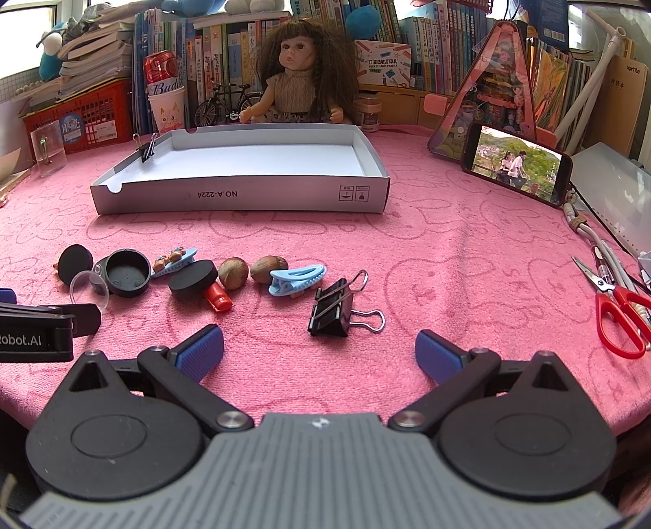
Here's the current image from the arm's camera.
Estimate the physical length of the light blue hair clip at 285,281 from the picture.
[a] 1.6 cm [b] 3.3 cm
b
Let's figure out how wide the light blue hair clip at 285,281 is.
[a] 1.7 cm [b] 2.7 cm
a
Given the pink cloth and the shallow grey box, return the one closer to the camera.
[a] the pink cloth [b] the shallow grey box
a
Could you work out the distance between the phone at 496,155 and the long-haired doll at 308,61?
[a] 22.0 cm [b] 33.9 cm
b
Calculate the distance from the shallow grey box at 269,166 to the black binder clip at 333,304.
[a] 6.2 cm [b] 25.4 cm [c] 12.6 cm
b
Check which of the long-haired doll and the black binder clip at 333,304 is farther from the camera.
[a] the black binder clip [b] the long-haired doll
b
